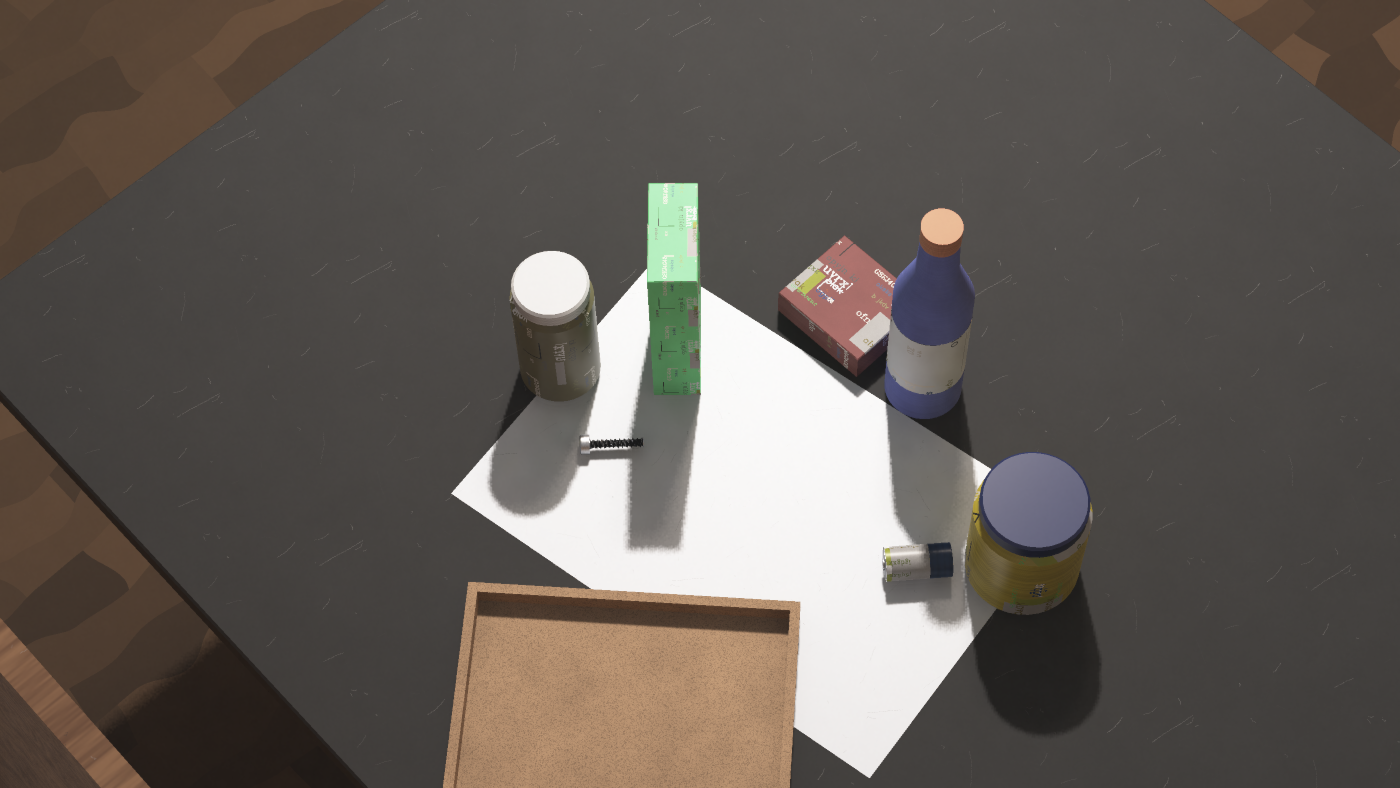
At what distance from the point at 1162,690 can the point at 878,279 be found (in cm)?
39.0

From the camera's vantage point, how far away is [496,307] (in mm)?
2121

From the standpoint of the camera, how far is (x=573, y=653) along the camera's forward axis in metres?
1.975

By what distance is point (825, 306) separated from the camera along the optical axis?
2.084 metres

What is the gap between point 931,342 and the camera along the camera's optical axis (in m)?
1.963

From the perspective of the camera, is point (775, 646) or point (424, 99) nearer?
point (775, 646)

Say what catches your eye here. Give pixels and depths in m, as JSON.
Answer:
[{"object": "battery", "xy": [917, 561], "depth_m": 1.982}, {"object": "box", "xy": [843, 305], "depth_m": 2.085}]

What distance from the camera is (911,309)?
1942mm

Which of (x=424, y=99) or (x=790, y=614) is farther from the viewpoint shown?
(x=424, y=99)

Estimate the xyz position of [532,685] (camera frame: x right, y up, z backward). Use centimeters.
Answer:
(-12.3, -21.3, -196.3)

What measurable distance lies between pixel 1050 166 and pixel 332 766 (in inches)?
36.99

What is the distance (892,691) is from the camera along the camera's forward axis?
1960mm

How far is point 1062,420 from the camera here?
2065 mm

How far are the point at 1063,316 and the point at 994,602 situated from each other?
0.261 m

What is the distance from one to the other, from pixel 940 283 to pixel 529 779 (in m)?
0.462

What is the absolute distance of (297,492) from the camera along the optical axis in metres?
2.045

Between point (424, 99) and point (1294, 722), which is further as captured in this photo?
point (424, 99)

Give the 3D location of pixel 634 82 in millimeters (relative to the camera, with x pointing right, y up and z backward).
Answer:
(-54, 258, -2222)
